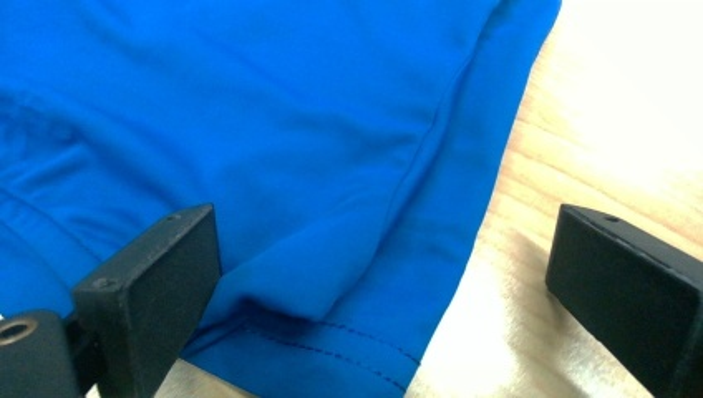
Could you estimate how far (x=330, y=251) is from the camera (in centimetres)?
8.8

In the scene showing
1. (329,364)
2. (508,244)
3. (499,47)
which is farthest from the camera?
(499,47)

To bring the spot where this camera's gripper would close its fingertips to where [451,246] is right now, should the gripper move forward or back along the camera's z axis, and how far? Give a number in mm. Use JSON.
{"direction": "back", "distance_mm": 22}

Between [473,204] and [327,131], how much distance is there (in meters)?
0.047

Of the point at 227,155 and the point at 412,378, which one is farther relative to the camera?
the point at 227,155

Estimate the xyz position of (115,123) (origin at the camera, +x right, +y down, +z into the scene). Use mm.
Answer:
(-75, -24, 113)

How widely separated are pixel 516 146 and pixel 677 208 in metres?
0.050

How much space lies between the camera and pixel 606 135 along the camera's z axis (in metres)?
0.120

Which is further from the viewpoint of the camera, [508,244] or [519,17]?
[519,17]

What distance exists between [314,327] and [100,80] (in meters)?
0.118

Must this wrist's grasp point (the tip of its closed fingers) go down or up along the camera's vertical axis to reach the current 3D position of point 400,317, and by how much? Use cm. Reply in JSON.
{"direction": "down", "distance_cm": 2.1}

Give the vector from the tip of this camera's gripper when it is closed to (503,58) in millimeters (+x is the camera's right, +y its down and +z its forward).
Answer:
(43, -54, 10)

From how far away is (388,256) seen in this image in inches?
3.58

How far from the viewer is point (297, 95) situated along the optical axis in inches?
4.62

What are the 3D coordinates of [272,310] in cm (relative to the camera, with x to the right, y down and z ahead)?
(-1.8, 2.6, 8.5)

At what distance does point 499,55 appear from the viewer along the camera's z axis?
12.3cm

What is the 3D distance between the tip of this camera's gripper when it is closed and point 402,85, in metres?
0.045

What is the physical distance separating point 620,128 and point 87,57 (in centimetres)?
19.6

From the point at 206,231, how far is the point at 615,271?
8.4 centimetres

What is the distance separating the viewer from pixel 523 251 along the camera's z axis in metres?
0.103

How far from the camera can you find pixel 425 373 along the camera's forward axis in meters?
0.085

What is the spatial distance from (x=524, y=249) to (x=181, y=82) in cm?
12.4

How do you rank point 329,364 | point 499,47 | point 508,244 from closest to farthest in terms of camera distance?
point 329,364
point 508,244
point 499,47

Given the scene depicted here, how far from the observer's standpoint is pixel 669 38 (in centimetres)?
14.1

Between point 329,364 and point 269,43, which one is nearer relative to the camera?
point 329,364

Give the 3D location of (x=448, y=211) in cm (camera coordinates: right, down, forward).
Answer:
(2.6, 0.3, 9.5)

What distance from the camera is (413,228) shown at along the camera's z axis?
0.094 metres
